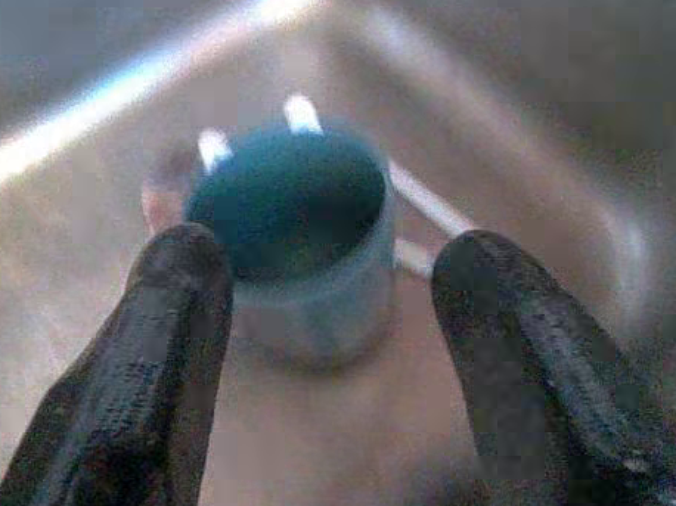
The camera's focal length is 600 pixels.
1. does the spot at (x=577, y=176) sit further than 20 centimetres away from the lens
Yes.
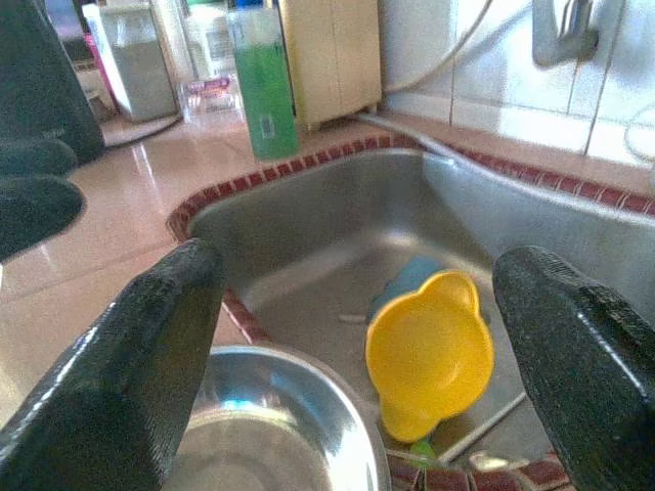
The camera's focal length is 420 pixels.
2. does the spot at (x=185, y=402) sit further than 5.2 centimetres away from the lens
Yes.
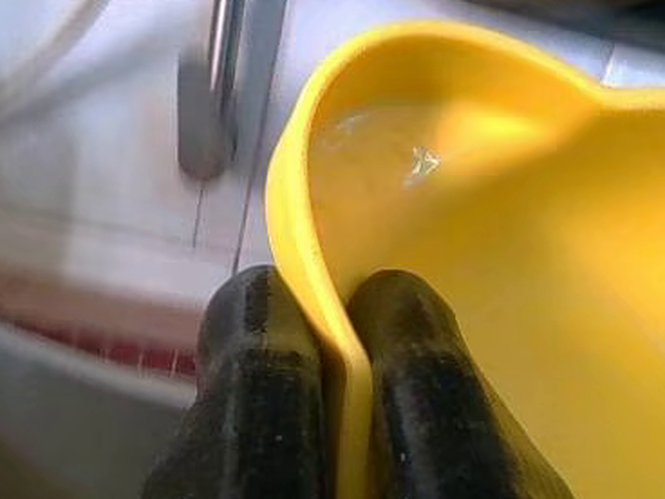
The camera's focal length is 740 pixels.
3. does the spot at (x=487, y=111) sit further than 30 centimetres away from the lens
No.
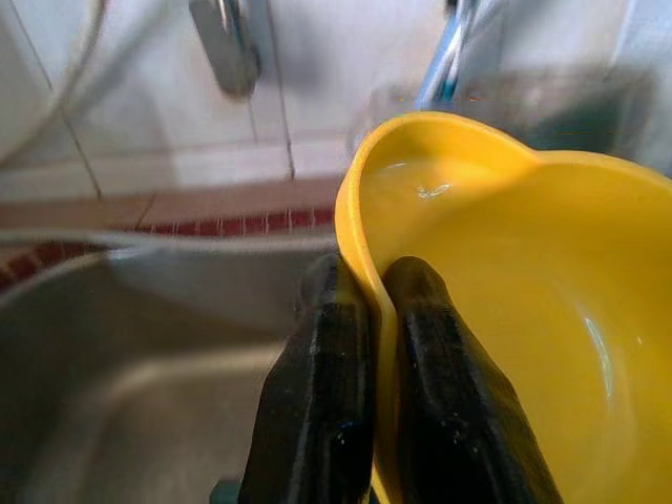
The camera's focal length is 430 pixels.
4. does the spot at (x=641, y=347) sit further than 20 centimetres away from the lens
No.
